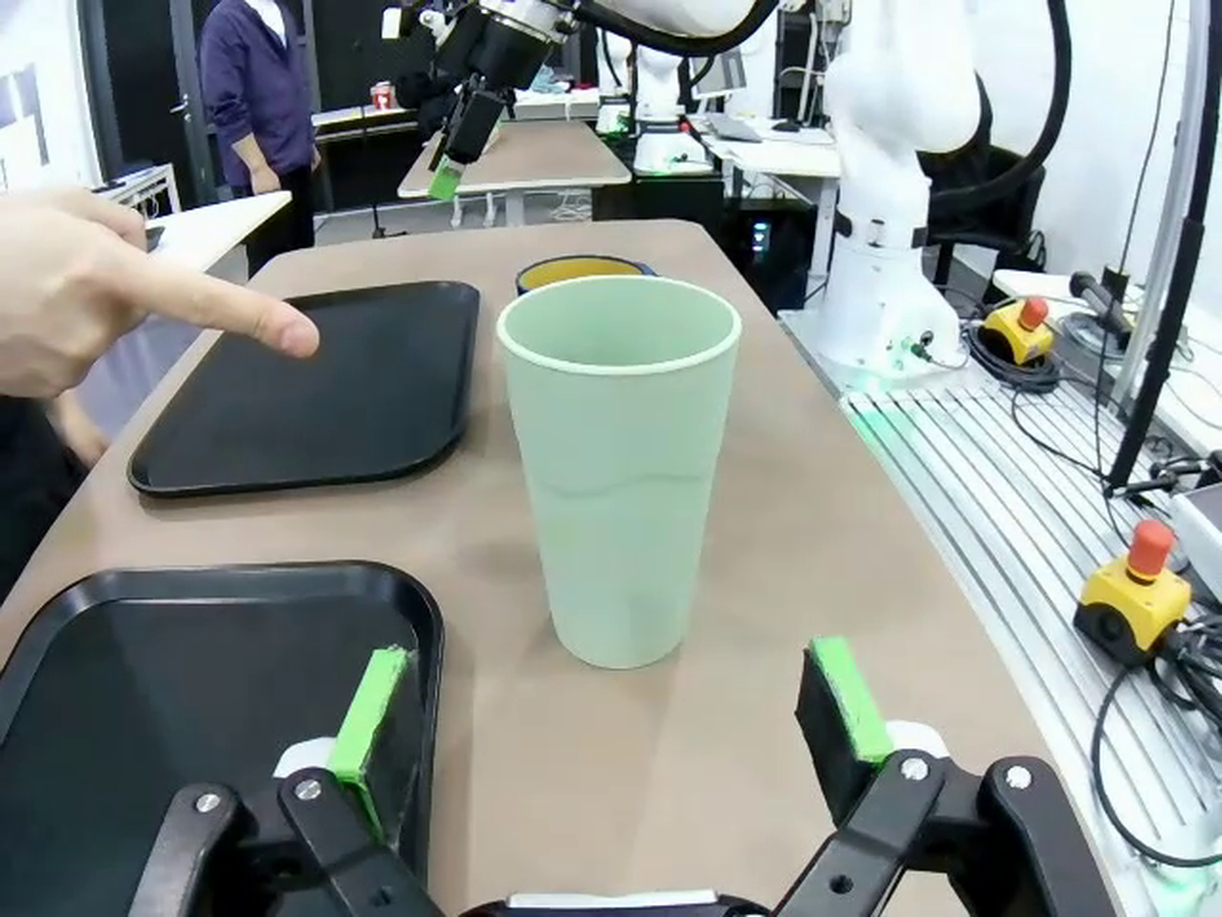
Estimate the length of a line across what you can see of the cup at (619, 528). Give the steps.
True size ≈ 17.1 cm
Edge pixels: (619, 277), (619, 667)
Size in pixels = 667 - 277 = 390 px
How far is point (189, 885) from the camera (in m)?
0.066
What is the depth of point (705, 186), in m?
1.803
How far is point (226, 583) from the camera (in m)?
0.342
